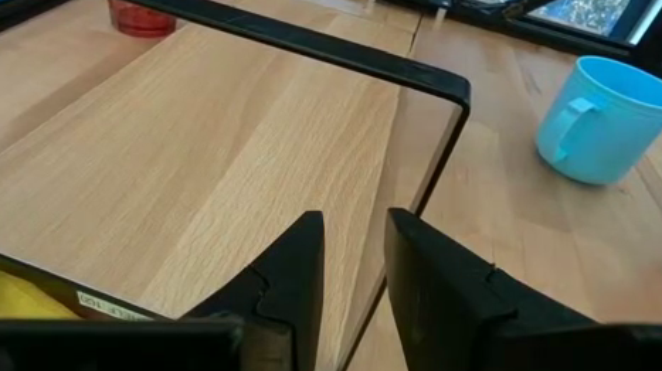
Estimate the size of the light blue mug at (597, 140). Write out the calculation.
Actual span: about 11.5 cm
Edges: (575, 179), (638, 69)
Span in pixels = sqrt((638 - 575)^2 + (179 - 69)^2) = 127 px
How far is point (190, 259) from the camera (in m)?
0.21
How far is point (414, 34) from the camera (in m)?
0.60
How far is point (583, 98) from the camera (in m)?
0.38
